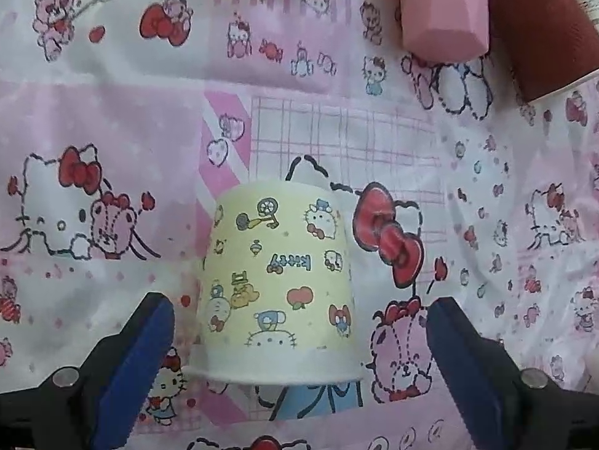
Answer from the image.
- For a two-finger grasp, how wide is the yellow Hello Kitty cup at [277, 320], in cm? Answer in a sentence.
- Width-wise, the yellow Hello Kitty cup at [277, 320] comes in at 5.4 centimeters.
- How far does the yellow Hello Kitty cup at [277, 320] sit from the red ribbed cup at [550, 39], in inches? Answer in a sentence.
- The direct distance between the red ribbed cup at [550, 39] and the yellow Hello Kitty cup at [277, 320] works out to 9.7 inches.
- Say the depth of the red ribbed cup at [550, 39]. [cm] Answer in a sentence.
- From the lens, the red ribbed cup at [550, 39] is about 19.9 centimeters away.
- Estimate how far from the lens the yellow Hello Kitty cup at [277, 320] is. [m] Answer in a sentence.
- The camera is separated from the yellow Hello Kitty cup at [277, 320] by 0.115 meters.
